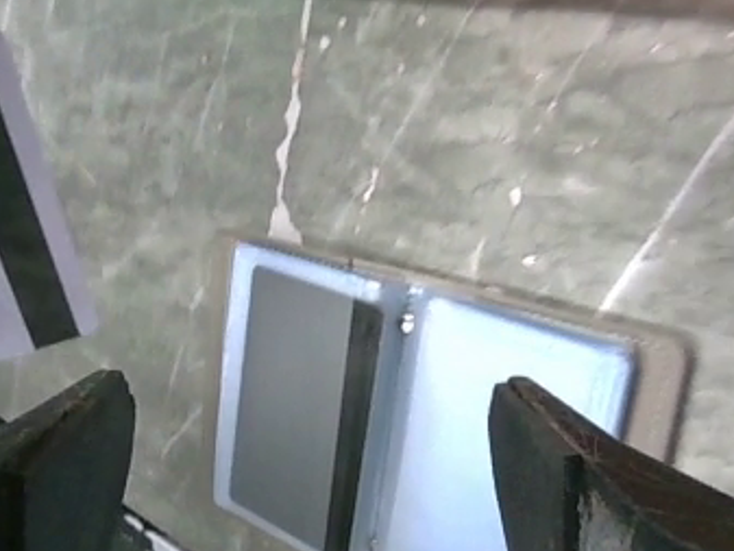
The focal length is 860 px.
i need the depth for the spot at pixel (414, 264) The z-distance from the camera to the spot at pixel (414, 264) is 254 millimeters.
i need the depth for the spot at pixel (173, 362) The z-distance from the camera to the spot at pixel (173, 362) is 323 millimeters.
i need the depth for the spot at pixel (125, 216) The z-distance from the camera to the spot at pixel (125, 216) is 333 millimeters.
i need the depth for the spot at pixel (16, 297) The z-distance from the camera to the spot at pixel (16, 297) is 222 millimeters.
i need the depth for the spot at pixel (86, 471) The z-distance from the camera to the spot at pixel (86, 471) is 122 millimeters.
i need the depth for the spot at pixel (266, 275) The z-distance from the camera to the spot at pixel (266, 275) is 275 millimeters.
